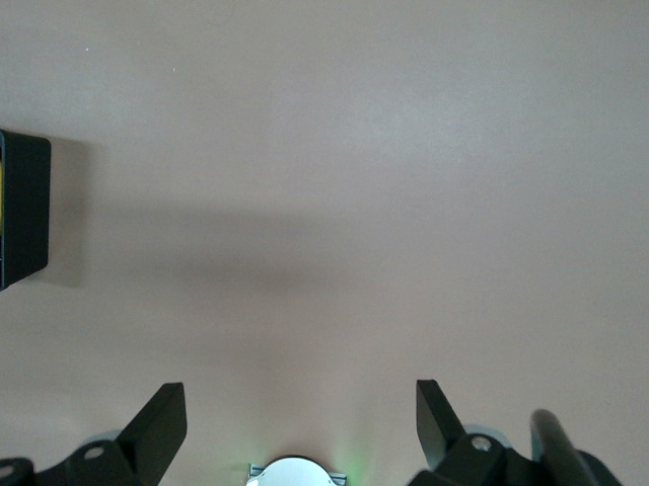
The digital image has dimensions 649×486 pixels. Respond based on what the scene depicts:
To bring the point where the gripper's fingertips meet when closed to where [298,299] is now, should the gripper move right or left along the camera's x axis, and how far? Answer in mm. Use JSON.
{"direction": "left", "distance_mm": 38}

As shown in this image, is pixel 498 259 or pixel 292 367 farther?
pixel 292 367

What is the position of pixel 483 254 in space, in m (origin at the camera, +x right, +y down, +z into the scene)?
(0.258, 0.017, 0.646)

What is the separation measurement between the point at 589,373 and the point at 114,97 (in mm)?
925

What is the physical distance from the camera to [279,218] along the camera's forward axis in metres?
0.65

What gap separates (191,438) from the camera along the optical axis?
745 mm

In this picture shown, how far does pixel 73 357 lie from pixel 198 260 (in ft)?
1.03

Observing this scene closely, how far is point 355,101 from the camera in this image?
0.60m

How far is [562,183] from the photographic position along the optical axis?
617 mm

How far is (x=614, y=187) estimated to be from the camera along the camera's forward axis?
615 mm

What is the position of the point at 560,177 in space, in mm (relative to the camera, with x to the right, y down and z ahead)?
(368, -106, 615)

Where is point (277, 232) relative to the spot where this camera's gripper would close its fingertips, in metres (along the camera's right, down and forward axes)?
(-0.072, -0.080, 0.489)

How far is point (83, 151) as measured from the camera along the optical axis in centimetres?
63.9

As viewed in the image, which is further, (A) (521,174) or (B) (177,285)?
(B) (177,285)

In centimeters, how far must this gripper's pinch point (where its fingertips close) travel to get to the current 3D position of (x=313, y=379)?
57.4

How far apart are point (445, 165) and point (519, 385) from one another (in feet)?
1.35

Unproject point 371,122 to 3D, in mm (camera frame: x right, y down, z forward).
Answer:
(69, -191, 611)

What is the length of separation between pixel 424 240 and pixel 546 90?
0.29 metres

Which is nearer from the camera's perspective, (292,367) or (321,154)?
(321,154)

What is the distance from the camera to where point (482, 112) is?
1.970 ft

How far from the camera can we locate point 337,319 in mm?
681

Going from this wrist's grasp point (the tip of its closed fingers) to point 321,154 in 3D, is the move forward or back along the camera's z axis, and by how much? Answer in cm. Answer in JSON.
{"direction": "forward", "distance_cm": 46.0}

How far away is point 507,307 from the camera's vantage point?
663 millimetres

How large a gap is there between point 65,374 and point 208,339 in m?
0.29

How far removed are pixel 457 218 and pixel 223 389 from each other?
515 mm
